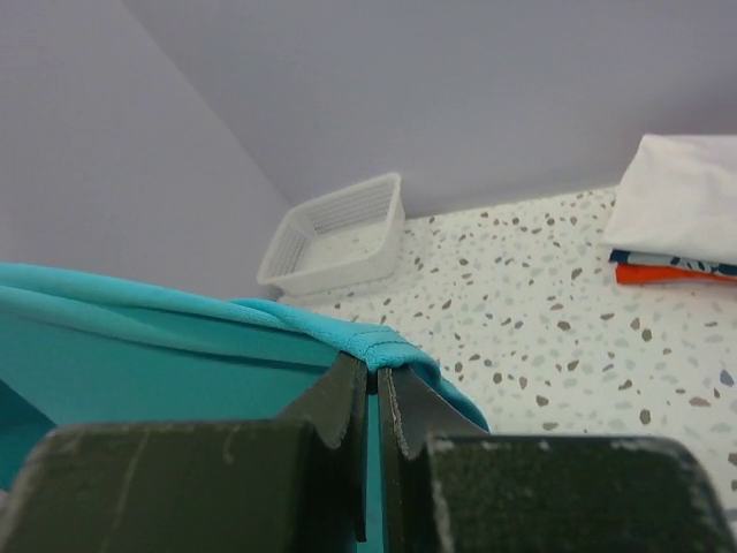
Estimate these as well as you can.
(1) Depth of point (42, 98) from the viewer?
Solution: Its depth is about 30.4 in.
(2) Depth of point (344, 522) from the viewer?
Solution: Its depth is about 2.4 in.
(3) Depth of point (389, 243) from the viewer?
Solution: Its depth is about 36.5 in.
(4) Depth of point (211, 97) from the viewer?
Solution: Its depth is about 39.9 in.
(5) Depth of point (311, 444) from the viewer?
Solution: Its depth is about 1.5 in.
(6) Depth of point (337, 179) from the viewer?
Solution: Its depth is about 43.0 in.
